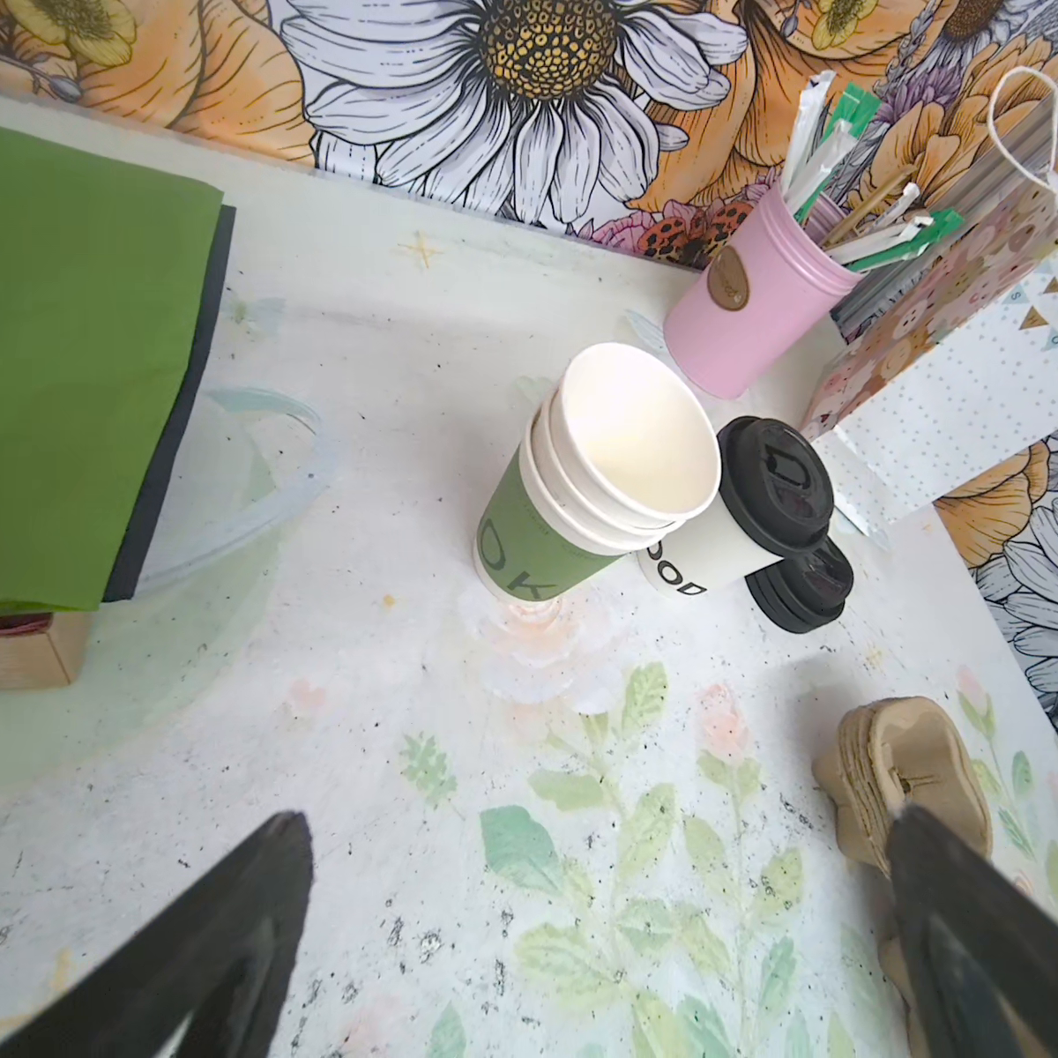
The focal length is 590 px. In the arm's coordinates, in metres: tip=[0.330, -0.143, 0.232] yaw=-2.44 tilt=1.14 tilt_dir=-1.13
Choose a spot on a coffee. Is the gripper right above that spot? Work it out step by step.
Coffee: at (748, 523)
Going straight down, the gripper lands at: (339, 917)
Gap right in the image ≈ 0.161 m
Gap up in the image ≈ 0.175 m
Image right, in the arm's axes = (cos(yaw), sin(yaw)) = (cos(-2.44), sin(-2.44)) = (-0.764, -0.645)
Image up, in the arm's axes = (-sin(yaw), cos(yaw)) = (0.645, -0.764)
Move = gap right × image right + gap up × image up = 0.161 × (-0.764, -0.645) + 0.175 × (0.645, -0.764) = (-0.010, -0.238) m
Target = tip + move = (0.330, -0.143) + (-0.010, -0.238) = (0.320, -0.381) m
Length of the move = √((-0.010)² + (-0.238)²) = 0.238 m
Lined up (within 0.02 m)? 0.238 ≥ 0.02, so no
